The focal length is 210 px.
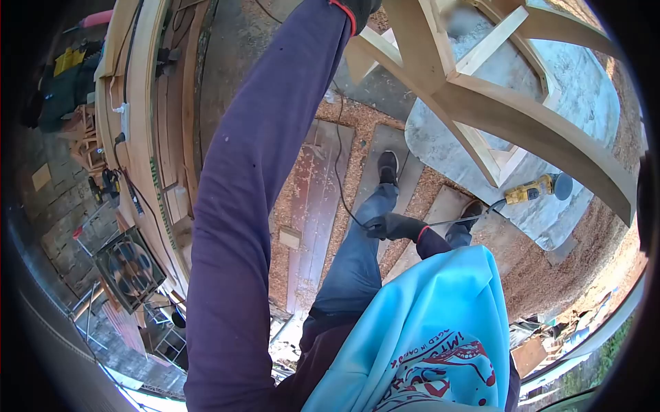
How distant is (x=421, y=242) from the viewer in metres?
0.458

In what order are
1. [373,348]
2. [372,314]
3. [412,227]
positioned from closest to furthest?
1. [373,348]
2. [372,314]
3. [412,227]

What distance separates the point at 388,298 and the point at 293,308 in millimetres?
2304

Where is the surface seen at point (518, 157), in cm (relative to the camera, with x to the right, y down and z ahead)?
(48.3, -11.8, 37.5)

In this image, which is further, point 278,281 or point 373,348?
point 278,281

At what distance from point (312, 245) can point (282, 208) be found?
1.162ft

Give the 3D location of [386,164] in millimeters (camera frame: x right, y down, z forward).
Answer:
(281, -198, 1046)

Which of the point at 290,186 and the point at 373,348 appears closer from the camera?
the point at 373,348

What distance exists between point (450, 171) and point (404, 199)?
0.520 metres

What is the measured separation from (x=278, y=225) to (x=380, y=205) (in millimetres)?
897

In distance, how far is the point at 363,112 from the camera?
98.2cm

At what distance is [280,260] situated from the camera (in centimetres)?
177.5

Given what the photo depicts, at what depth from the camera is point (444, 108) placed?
1.194 feet

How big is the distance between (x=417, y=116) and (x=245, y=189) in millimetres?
599

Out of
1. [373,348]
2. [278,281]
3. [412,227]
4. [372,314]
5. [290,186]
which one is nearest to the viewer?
[373,348]

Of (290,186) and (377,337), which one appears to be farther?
(290,186)

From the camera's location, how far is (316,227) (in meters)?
1.416

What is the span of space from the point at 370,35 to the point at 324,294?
26.22 inches

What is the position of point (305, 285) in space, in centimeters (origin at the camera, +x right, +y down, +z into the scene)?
(-23.1, 75.2, 182.1)

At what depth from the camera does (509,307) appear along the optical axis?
1112 millimetres

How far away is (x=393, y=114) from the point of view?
3.071ft

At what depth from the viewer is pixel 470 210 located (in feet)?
3.148

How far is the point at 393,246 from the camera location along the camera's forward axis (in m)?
1.320
